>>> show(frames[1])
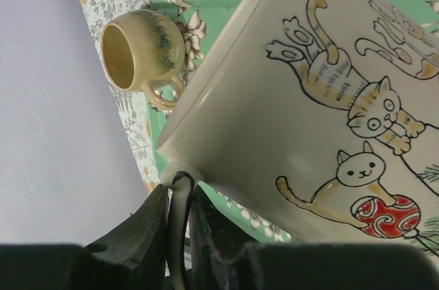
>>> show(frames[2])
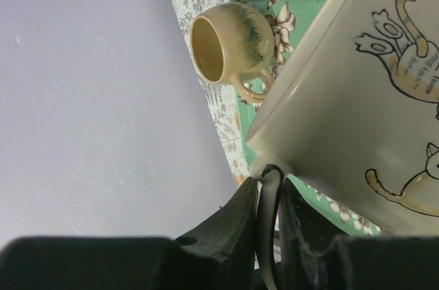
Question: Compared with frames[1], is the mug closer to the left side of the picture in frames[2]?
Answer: No

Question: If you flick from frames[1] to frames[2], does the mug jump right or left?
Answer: Right

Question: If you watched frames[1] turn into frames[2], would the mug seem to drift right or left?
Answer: Right

